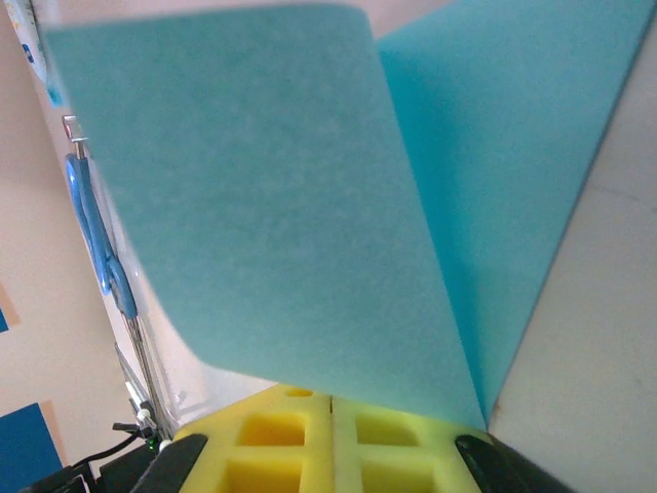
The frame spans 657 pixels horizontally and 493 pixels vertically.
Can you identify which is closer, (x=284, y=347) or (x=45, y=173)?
(x=284, y=347)

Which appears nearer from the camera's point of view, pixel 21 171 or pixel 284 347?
pixel 284 347

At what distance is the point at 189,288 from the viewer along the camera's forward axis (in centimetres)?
6.1

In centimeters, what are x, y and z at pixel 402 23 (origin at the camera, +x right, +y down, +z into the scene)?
(1.1, -3.1, 5.5)

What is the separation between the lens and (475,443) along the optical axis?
6.1 cm

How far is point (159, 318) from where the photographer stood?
10.75 inches

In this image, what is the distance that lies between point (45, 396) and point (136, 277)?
472 millimetres

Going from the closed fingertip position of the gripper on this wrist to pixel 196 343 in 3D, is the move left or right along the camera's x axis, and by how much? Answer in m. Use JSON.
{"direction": "left", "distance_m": 0.022}

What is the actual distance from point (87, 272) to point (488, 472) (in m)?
0.708

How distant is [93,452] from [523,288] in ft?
2.690

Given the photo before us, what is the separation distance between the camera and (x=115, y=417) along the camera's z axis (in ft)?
2.255

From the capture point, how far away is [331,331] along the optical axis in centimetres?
6.4

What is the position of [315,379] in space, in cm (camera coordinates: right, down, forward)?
(-0.2, 2.2, 6.7)

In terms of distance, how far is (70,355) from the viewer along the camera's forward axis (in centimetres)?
63.4

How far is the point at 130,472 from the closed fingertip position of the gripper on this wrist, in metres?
0.407

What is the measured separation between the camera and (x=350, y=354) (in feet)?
0.213

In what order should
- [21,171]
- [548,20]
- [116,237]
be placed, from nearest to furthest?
[548,20] → [116,237] → [21,171]

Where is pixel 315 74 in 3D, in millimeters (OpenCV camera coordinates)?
(-1, -23, 53)

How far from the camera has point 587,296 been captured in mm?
46

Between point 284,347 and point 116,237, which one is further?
point 116,237

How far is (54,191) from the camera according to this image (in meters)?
0.601

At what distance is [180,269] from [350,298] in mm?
26

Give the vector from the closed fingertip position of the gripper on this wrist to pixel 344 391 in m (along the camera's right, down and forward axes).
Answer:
(0.002, -0.009, -0.026)

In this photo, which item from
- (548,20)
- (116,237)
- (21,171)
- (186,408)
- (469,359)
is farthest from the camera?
(21,171)

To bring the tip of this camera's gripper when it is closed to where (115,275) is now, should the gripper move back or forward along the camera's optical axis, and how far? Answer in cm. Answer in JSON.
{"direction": "forward", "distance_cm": 24.8}

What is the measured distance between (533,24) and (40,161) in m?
0.711
